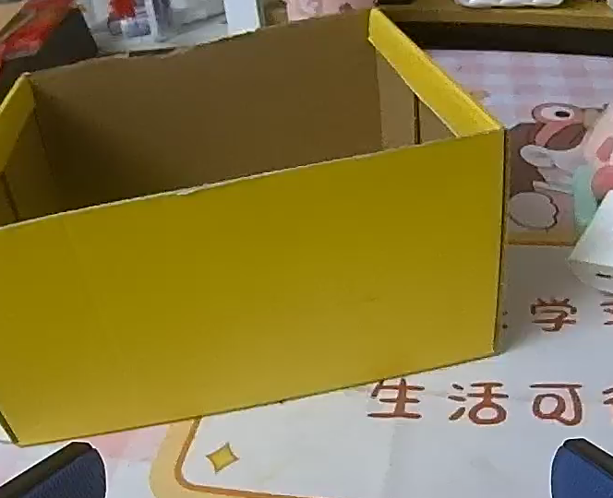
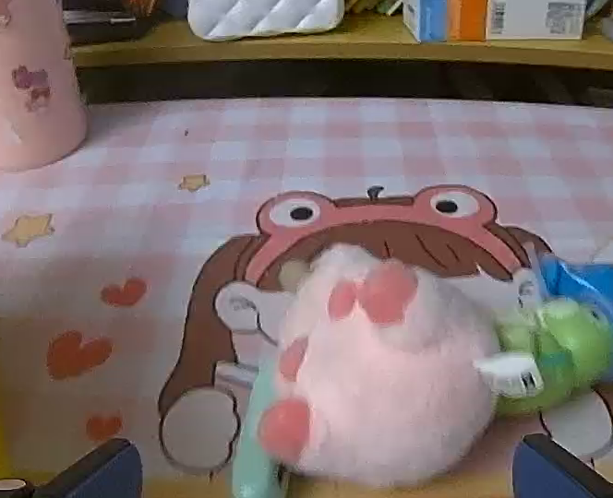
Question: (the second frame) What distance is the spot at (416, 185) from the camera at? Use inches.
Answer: around 16.8 inches

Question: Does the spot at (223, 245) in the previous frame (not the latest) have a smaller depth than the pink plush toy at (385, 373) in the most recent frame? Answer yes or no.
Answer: no

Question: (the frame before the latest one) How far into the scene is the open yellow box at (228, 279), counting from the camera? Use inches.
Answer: around 10.7 inches

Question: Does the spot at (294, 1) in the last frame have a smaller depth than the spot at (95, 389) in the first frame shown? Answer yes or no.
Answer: no

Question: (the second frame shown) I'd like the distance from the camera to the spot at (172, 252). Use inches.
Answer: around 15.0 inches

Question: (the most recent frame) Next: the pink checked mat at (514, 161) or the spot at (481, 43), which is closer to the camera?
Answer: the pink checked mat at (514, 161)

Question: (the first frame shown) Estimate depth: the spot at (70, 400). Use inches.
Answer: around 11.6 inches

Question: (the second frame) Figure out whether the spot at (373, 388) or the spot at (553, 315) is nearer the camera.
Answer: the spot at (373, 388)

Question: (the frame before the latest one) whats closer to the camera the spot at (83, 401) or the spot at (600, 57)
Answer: the spot at (83, 401)

